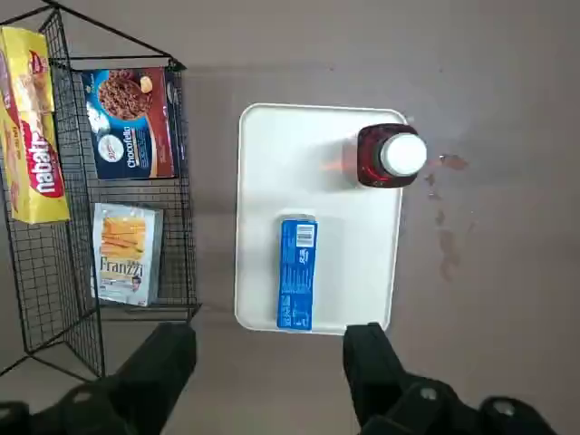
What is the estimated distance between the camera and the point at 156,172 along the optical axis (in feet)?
1.708

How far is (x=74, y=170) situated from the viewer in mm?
582

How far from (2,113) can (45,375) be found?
1.640 feet

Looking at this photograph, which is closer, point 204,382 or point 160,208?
point 160,208

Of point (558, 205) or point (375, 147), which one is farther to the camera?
point (558, 205)

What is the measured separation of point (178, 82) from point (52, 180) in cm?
26.4

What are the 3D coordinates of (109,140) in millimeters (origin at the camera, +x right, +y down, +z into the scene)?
(-271, -118, 513)

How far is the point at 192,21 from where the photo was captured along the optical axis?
54.3 centimetres

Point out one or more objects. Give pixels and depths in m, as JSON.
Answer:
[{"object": "dark chocolate box", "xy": [130, 124], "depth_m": 0.506}, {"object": "white tray", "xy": [349, 254], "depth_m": 0.592}, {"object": "pale snack pack", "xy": [126, 254], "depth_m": 0.550}, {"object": "yellow-red pack", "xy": [32, 126], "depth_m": 0.355}, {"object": "blue Oreo box", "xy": [296, 271], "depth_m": 0.535}]

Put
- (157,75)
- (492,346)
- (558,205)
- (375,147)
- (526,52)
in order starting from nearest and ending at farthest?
(375,147), (157,75), (526,52), (558,205), (492,346)

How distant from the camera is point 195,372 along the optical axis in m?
0.635

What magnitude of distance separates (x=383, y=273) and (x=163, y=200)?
0.391 meters

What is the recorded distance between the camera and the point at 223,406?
64.3 cm

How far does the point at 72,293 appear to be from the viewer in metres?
0.617

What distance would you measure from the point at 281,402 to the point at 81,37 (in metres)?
0.705

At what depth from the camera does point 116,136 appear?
51.1 centimetres

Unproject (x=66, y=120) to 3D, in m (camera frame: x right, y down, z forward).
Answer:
(-0.369, -0.165, 0.567)

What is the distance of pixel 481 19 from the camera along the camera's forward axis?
1.739 feet
